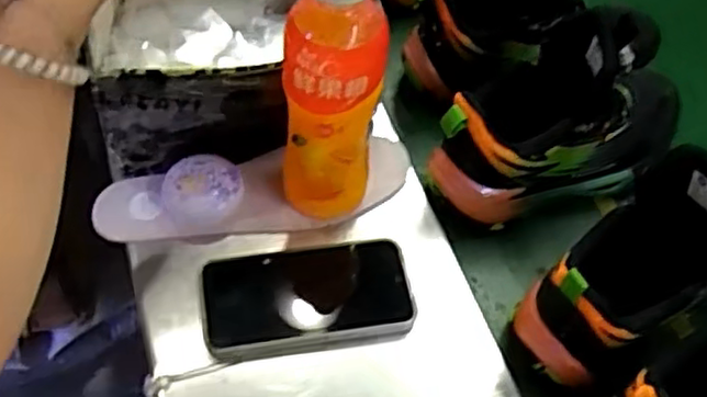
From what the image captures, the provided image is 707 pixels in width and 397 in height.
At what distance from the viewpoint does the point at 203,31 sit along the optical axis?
2.032 ft

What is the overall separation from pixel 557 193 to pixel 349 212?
0.179 metres

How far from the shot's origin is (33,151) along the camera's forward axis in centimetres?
40.6

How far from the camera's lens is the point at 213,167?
0.572 meters

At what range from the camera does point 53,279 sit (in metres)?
0.917

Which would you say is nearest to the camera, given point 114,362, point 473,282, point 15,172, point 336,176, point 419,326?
point 15,172

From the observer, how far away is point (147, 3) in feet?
2.059

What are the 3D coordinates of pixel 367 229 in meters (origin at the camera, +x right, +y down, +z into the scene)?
(0.011, 0.025, 0.604)

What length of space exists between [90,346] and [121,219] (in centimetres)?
50.0

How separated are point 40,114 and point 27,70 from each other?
24mm

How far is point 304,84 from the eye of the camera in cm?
46.6

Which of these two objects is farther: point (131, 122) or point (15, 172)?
point (131, 122)

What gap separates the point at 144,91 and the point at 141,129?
0.143 feet

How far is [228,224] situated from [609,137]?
12.36 inches

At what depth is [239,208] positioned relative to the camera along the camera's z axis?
1.877ft

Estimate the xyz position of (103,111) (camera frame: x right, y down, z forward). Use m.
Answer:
(-0.178, -0.062, 0.529)

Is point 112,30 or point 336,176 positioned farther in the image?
point 112,30

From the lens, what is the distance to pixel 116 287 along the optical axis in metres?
0.950

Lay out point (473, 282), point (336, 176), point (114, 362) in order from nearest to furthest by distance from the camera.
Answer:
point (336, 176) → point (473, 282) → point (114, 362)

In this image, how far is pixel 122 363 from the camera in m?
1.050

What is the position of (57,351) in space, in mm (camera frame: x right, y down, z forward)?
(-383, 198, 962)

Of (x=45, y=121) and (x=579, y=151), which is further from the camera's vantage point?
(x=579, y=151)

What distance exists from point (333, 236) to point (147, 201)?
14.8cm
